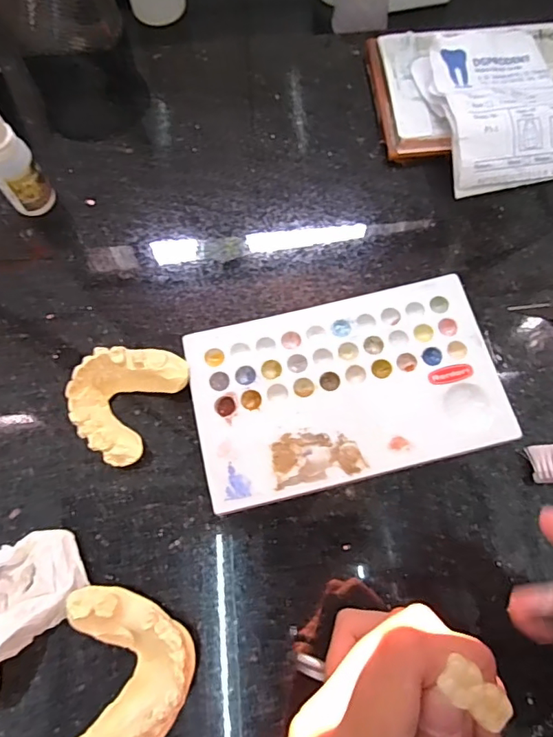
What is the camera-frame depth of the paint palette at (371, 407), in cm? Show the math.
Edge pixels: (197, 431), (491, 356)
True size across the view ≈ 15.8 cm
Size in pixels = √((491 - 197)² + (431 - 356)²) = 303 px
Focal length ≈ 510 px
Depth = focal length × true size / size in pixels = 510 × 15.8 / 303 = 26.6 cm
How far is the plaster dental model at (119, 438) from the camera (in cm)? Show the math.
Edge pixels: (173, 352), (103, 462)
True size across the view ≈ 6.6 cm
Size in pixels = √((173 - 103)² + (462 - 352)²) = 130 px
Depth = focal length × true size / size in pixels = 510 × 6.6 / 130 = 25.9 cm
